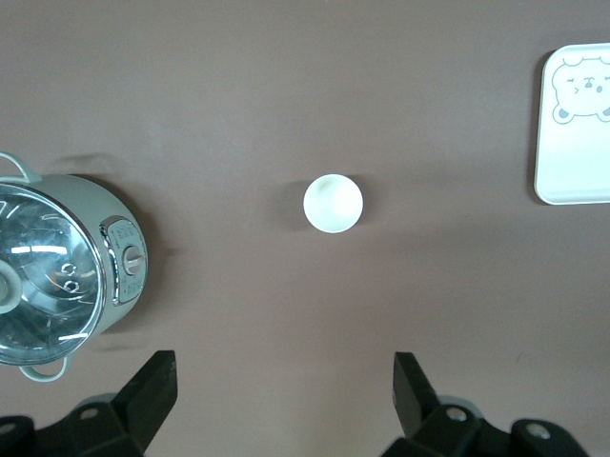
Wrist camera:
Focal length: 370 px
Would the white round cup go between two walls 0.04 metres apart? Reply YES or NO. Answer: NO.
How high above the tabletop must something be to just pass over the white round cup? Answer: It reaches 0.088 metres.
